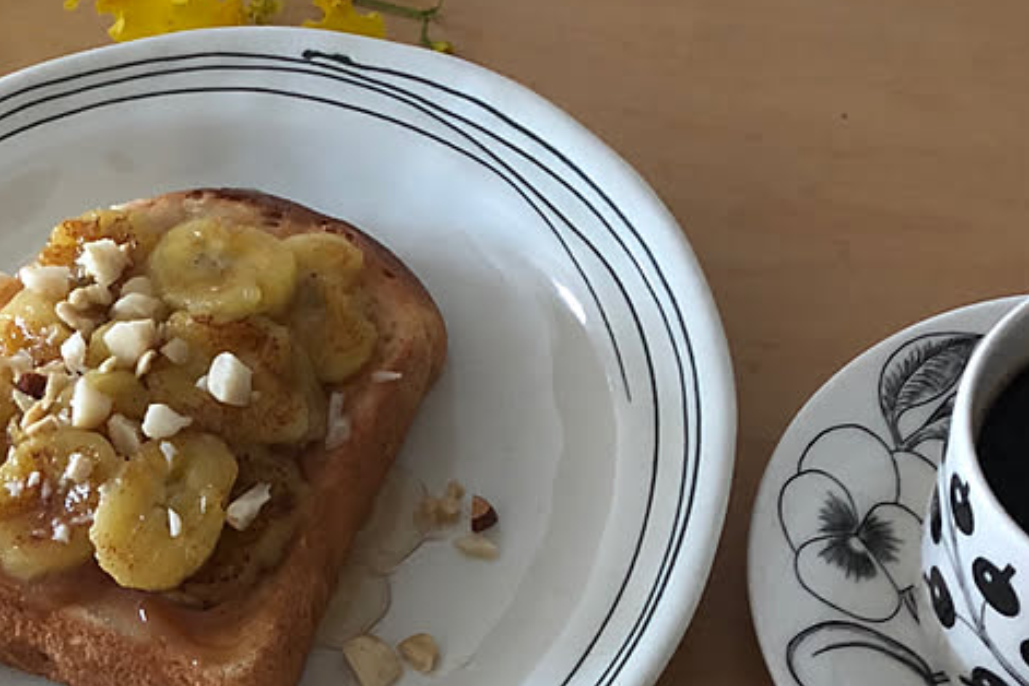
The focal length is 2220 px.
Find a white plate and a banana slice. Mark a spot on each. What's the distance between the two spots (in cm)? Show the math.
White plate: at (877, 623), depth ≈ 48.0 cm
Banana slice: at (267, 385), depth ≈ 50.5 cm
Gap in the image plane ≈ 14.3 cm
Depth gap = 50.5 − 48.0 = 2.5 cm
Straight-line distance = √(gap in the image plane² + depth gap²) = √(14.3² + 2.5²) = 14.5 cm
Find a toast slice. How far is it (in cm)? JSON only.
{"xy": [245, 577], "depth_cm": 50.4}
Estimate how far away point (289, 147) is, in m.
0.58
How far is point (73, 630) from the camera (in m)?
0.50
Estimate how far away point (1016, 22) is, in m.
0.60
